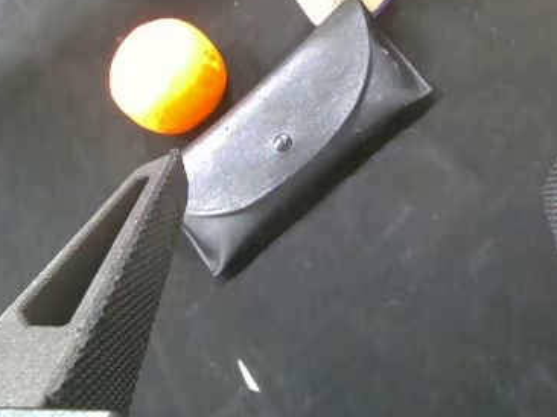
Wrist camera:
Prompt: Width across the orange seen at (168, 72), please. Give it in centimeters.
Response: 7.4

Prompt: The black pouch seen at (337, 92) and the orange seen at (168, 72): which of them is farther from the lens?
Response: orange

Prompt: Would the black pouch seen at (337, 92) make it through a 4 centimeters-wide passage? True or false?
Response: False.

